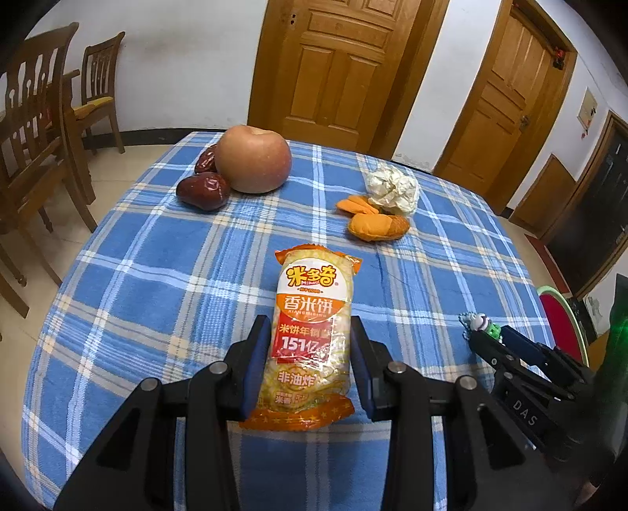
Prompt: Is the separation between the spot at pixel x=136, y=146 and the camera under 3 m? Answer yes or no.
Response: Yes

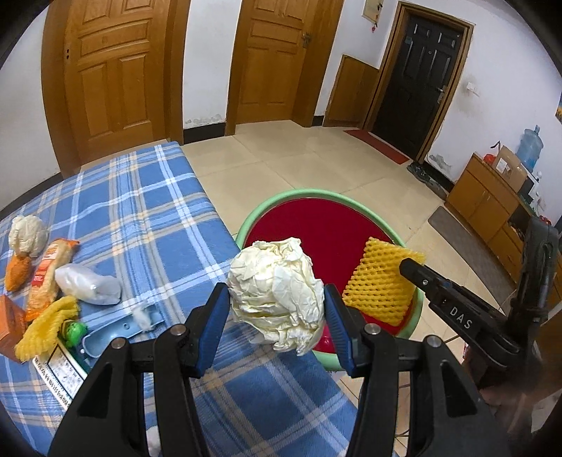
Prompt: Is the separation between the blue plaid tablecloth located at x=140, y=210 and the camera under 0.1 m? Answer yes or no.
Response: No

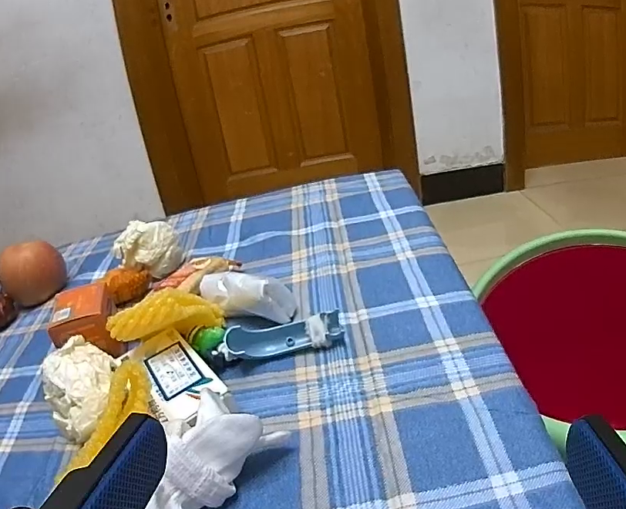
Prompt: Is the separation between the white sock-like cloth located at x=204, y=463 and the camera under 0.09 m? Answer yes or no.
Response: No

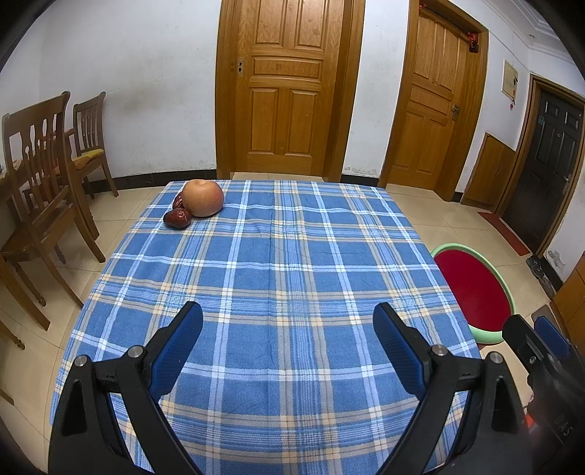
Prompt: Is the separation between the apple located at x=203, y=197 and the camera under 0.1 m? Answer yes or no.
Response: No

